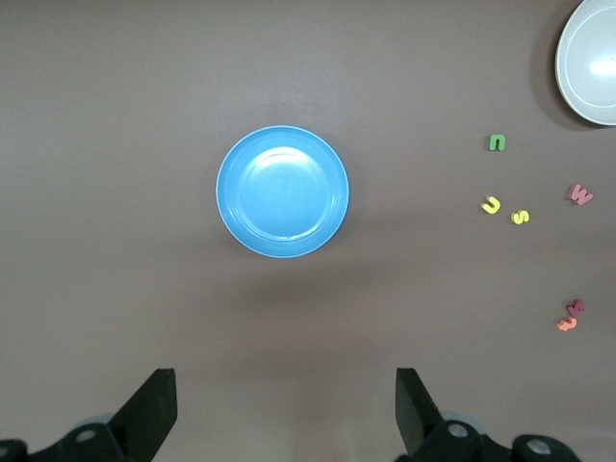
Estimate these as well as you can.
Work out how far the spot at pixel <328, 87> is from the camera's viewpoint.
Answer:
That's 55.0 cm.
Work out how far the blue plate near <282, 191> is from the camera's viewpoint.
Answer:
That's 57.4 cm.
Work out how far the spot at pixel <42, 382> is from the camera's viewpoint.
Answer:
That's 63.5 cm.
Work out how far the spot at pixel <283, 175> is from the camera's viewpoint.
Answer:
That's 56.9 cm.
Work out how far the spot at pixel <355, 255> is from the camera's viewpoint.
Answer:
That's 60.7 cm.
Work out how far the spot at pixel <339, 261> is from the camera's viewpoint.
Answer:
That's 60.8 cm.
